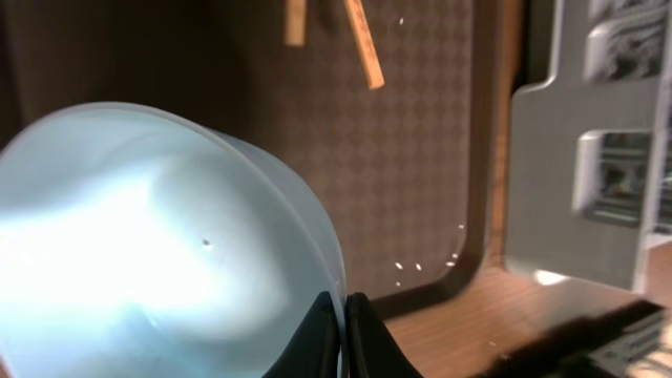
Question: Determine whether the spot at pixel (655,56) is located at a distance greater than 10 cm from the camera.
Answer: Yes

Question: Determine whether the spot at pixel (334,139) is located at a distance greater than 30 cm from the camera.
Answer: No

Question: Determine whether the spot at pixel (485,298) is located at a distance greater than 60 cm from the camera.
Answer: No

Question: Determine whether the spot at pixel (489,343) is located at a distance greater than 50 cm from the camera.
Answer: No

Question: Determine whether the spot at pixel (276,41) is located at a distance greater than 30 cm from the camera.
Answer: No

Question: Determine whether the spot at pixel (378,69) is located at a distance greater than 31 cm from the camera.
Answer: No

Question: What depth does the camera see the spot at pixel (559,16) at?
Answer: 24.4 cm

